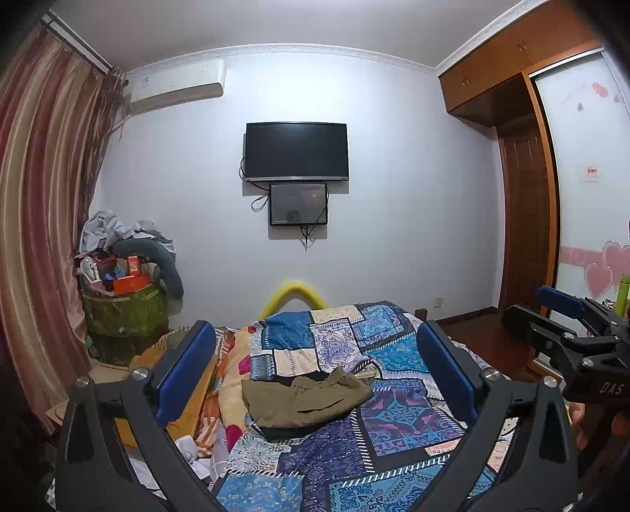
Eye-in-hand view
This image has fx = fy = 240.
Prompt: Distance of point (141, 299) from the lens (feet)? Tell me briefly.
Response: Around 3.9 ft.

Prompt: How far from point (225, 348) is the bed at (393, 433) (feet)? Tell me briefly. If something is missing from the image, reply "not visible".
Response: About 2.6 ft, straight-line.

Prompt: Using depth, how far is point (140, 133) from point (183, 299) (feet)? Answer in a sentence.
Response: I'd say 4.6 ft.

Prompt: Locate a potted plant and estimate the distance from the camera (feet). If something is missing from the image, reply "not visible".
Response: not visible

